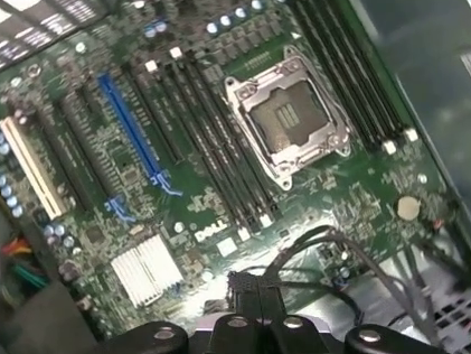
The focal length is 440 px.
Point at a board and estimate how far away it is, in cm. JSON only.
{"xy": [223, 16], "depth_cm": 35.8}
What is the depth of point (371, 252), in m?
0.365
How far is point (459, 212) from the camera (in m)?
0.369
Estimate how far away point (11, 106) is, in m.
0.354
